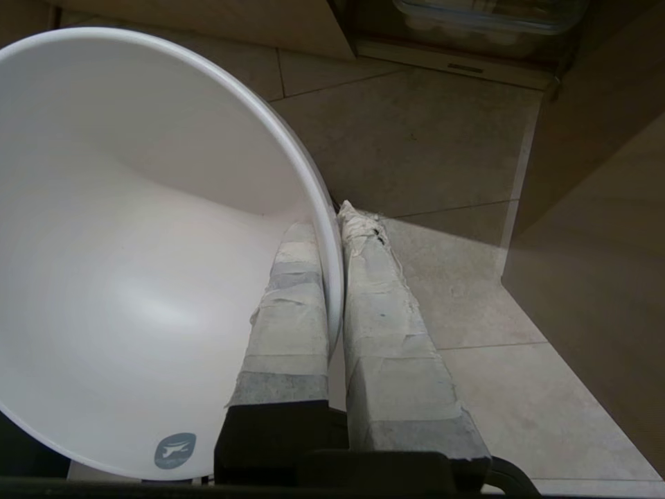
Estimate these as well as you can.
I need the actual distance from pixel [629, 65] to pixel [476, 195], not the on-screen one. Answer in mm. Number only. 507
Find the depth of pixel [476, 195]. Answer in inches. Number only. 41.9
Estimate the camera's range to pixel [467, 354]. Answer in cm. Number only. 110.5
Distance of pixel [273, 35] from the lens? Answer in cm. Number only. 96.6
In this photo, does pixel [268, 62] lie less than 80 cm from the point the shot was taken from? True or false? False.
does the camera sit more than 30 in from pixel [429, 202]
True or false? True.
